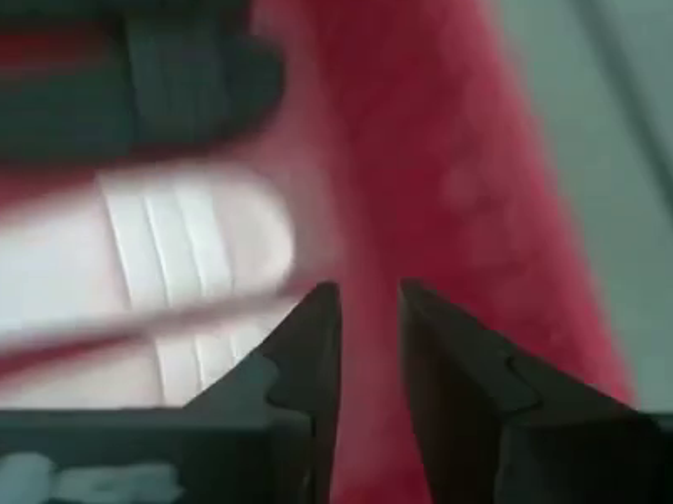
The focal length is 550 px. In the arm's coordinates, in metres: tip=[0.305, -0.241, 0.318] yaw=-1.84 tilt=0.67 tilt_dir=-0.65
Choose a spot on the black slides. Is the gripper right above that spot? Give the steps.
Black slides: pixel (119, 106)
Going straight down, the gripper lands at: (216, 333)
Gap right in the image ≈ -0.078 m
Gap up in the image ≈ 0.156 m
Image right, in the arm's axes = (cos(yaw), sin(yaw)) = (cos(-1.84), sin(-1.84)) = (-0.266, -0.964)
Image up, in the arm's axes = (-sin(yaw), cos(yaw)) = (0.964, -0.266)
Move = gap right · image right + gap up · image up = -0.078 · (-0.266, -0.964) + 0.156 · (0.964, -0.266) = (0.171, 0.034) m
New position = tip + move = (0.305, -0.241) + (0.171, 0.034) = (0.476, -0.207) m
Length of the move = √(0.171² + 0.034²) = 0.174 m
Lined up (within 0.02 m)? 0.174 ≥ 0.02, so no
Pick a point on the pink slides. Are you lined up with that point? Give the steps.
Pink slides: pixel (99, 263)
Going straight down, the gripper lands at: (216, 333)
Gap right in the image ≈ -0.082 m
Gap up in the image ≈ 0.045 m
Image right, in the arm's axes = (cos(yaw), sin(yaw)) = (cos(-1.84), sin(-1.84)) = (-0.266, -0.964)
Image up, in the arm's axes = (-sin(yaw), cos(yaw)) = (0.964, -0.266)
Move = gap right · image right + gap up · image up = -0.082 · (-0.266, -0.964) + 0.045 · (0.964, -0.266) = (0.065, 0.067) m
New position = tip + move = (0.305, -0.241) + (0.065, 0.067) = (0.370, -0.174) m
Length of the move = √(0.065² + 0.067²) = 0.093 m
Lined up (within 0.02 m)? 0.093 ≥ 0.02, so no
